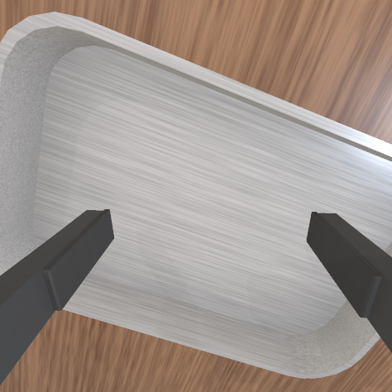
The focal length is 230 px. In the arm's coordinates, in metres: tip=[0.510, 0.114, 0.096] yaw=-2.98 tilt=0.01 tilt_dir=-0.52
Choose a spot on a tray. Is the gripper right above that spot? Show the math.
Tray: at (199, 196)
Spot straight below the gripper: (210, 204)
Error right in the image ≈ -0.005 m
Error up in the image ≈ 0.004 m
Image right, in the arm's axes = (cos(yaw), sin(yaw)) = (cos(-2.98), sin(-2.98)) = (-0.987, -0.161)
Image up, in the arm's axes = (-sin(yaw), cos(yaw)) = (0.161, -0.987)
Move = error right * image right + error up * image up = -0.005 * (-0.987, -0.161) + 0.004 * (0.161, -0.987) = (0.006, -0.003) m
New position = tip + move = (0.510, 0.114) + (0.006, -0.003) = (0.516, 0.111) m
Distance to move = sqrt(0.006^2 + (-0.003)^2) = 0.007 m
Lined up (within 0.02 m)? 0.007 < 0.02, so yes
